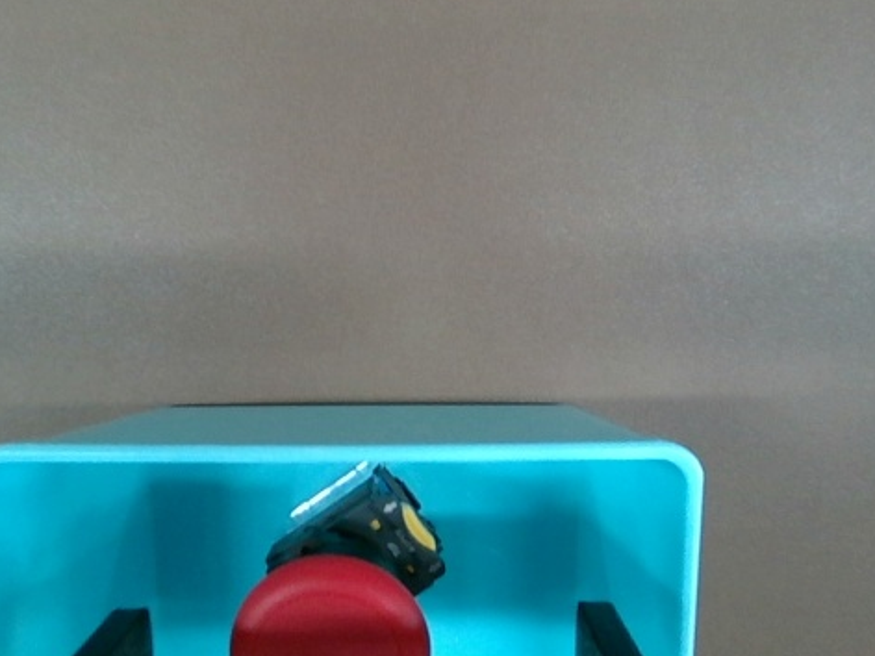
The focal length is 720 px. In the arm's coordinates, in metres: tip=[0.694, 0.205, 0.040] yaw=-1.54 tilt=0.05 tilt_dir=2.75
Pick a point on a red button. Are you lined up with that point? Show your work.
Red button: at (330, 649)
Going straight down, the gripper lands at: (368, 622)
Gap right in the picture ≈ -0.006 m
Gap up in the picture ≈ 0.005 m (measured in the arm's xy plane; from this camera angle, the point appears below the landing spot)
Picture right, in the arm's axes = (cos(yaw), sin(yaw)) = (cos(-1.54), sin(-1.54)) = (0.031, -1.000)
Picture up, in the arm's axes = (-sin(yaw), cos(yaw)) = (1.000, 0.031)
Move = gap right × picture right + gap up × picture up = -0.006 × (0.031, -1.000) + 0.005 × (1.000, 0.031) = (0.005, 0.006) m
New position = tip + move = (0.694, 0.205) + (0.005, 0.006) = (0.699, 0.211) m
Length of the move = √(0.005² + 0.006²) = 0.008 m
Lined up (within 0.02 m)? 0.008 < 0.02, so yes
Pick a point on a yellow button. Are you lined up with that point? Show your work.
Yellow button: at (414, 523)
Going straight down, the gripper lands at: (368, 622)
Gap right in the picture ≈ 0.010 m
Gap up in the picture ≈ 0.016 m
Picture right, in the arm's axes = (cos(yaw), sin(yaw)) = (cos(-1.54), sin(-1.54)) = (0.031, -1.000)
Picture up, in the arm's axes = (-sin(yaw), cos(yaw)) = (1.000, 0.031)
Move = gap right × picture right + gap up × picture up = 0.010 × (0.031, -1.000) + 0.016 × (1.000, 0.031) = (0.016, -0.010) m
New position = tip + move = (0.694, 0.205) + (0.016, -0.010) = (0.710, 0.195) m
Length of the move = √(0.016² + (-0.010)²) = 0.019 m
Lined up (within 0.02 m)? 0.019 < 0.02, so yes
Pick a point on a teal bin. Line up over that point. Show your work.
Teal bin: at (154, 510)
Going straight down, the gripper lands at: (368, 622)
Gap right in the picture ≈ -0.071 m
Gap up in the picture ≈ 0.006 m
Picture right, in the arm's axes = (cos(yaw), sin(yaw)) = (cos(-1.54), sin(-1.54)) = (0.031, -1.000)
Picture up, in the arm's axes = (-sin(yaw), cos(yaw)) = (1.000, 0.031)
Move = gap right × picture right + gap up × picture up = -0.071 × (0.031, -1.000) + 0.006 × (1.000, 0.031) = (0.004, 0.071) m
New position = tip + move = (0.694, 0.205) + (0.004, 0.071) = (0.698, 0.276) m
Length of the move = √(0.004² + 0.071²) = 0.071 m
Already lined up (within 0.02 m)? 0.071 ≥ 0.02, so no
